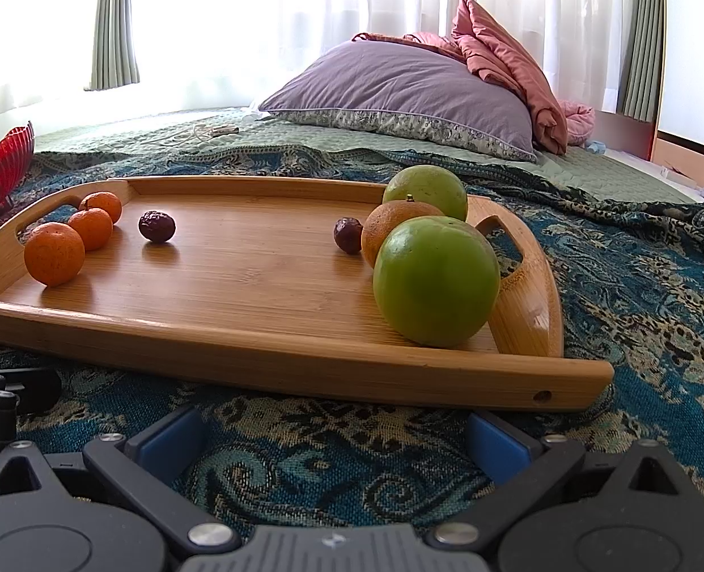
### What's the range from the camera to the surface at (166, 203), in millimetres?
352mm

### distance from camera to the surface at (405, 275), in millimetres?
174mm

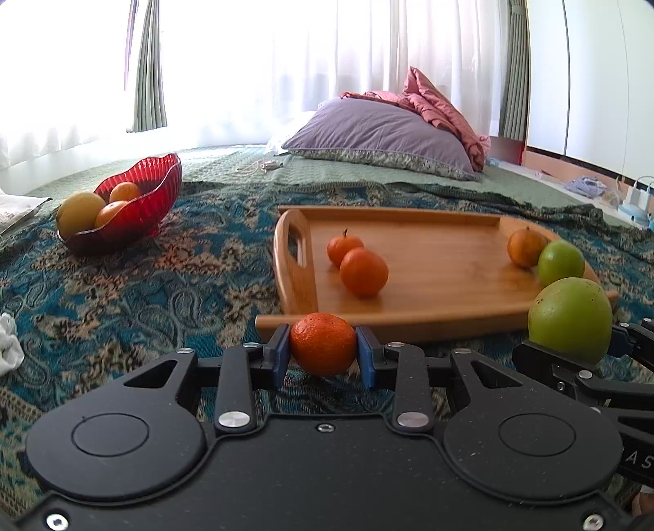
### What's the range from the camera to the surface at (179, 272), in millimetres?
288mm

### distance from camera to the surface at (404, 437), in millimetres?
55mm

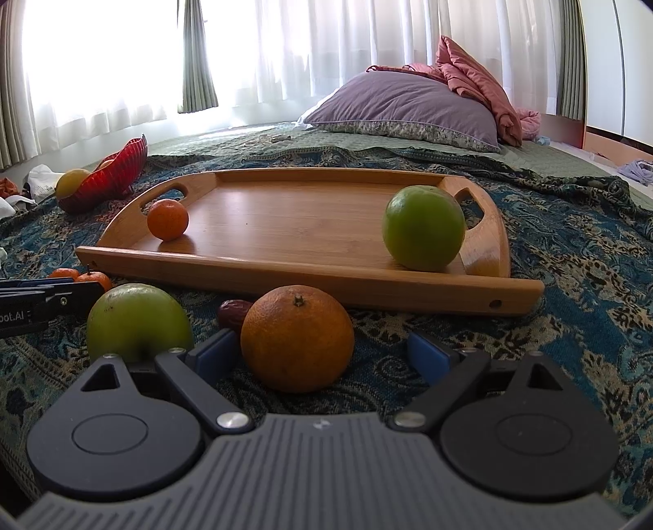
### What's the range from the camera to the surface at (452, 204), in millimetres?
177mm

### distance from camera to the surface at (374, 58), in millimetres?
1347mm

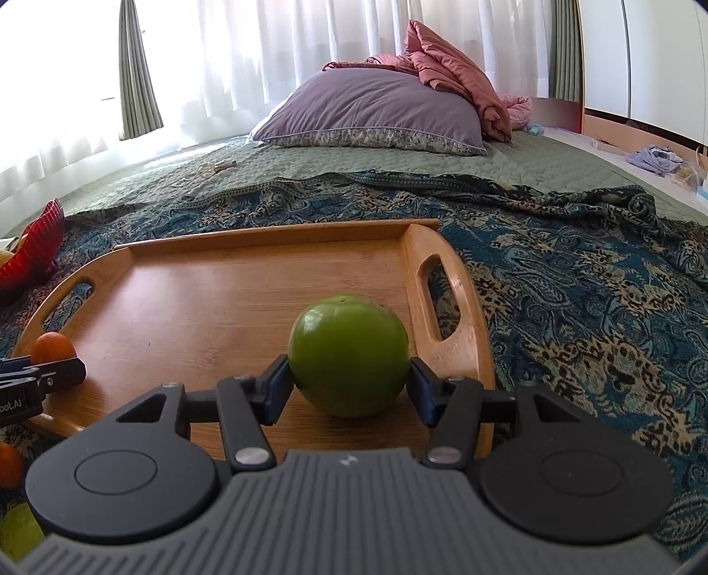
### What's the range from the camera to the surface at (603, 172), in millimetres?
568mm

### distance from camera to the surface at (203, 332), in millimetres?
218mm

